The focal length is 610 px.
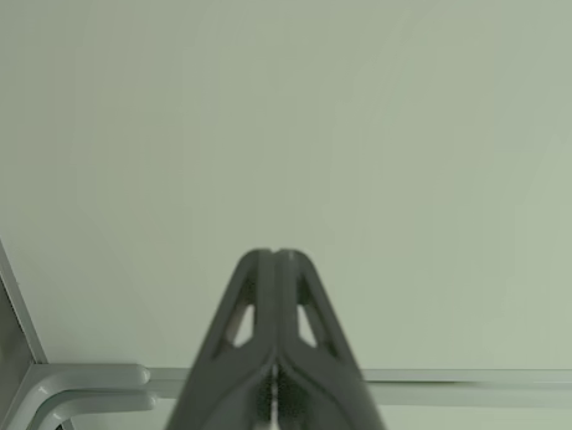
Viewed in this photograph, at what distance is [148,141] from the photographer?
2.263ft

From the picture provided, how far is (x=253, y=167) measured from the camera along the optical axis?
0.70 meters

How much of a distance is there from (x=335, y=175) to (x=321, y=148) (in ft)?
0.13

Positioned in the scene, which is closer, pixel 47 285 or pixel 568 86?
pixel 568 86

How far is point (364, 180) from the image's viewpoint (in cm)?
70.3

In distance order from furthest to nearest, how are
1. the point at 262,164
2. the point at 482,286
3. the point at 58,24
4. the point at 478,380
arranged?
the point at 478,380 → the point at 482,286 → the point at 262,164 → the point at 58,24

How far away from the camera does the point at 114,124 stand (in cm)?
67.9

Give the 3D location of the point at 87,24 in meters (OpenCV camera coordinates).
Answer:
(-0.202, -0.196, 0.617)

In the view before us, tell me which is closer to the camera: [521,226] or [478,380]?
[521,226]

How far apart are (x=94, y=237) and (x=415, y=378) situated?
19.66 inches

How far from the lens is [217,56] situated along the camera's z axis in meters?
0.63

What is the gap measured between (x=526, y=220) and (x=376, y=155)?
0.20 metres

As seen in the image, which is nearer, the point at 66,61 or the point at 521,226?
the point at 66,61

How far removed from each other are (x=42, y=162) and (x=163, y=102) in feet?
0.57

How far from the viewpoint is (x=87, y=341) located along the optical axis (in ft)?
2.88

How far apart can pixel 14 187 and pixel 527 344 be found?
27.84 inches

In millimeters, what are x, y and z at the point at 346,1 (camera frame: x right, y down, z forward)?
(59, -205, 592)

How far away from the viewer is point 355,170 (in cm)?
69.6

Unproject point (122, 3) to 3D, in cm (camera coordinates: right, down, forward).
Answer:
(-16.2, -21.2, 60.4)

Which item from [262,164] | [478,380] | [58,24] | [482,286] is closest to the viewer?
[58,24]

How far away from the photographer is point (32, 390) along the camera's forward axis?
2.878ft

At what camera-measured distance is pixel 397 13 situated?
0.59 m

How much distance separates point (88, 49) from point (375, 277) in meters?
0.44
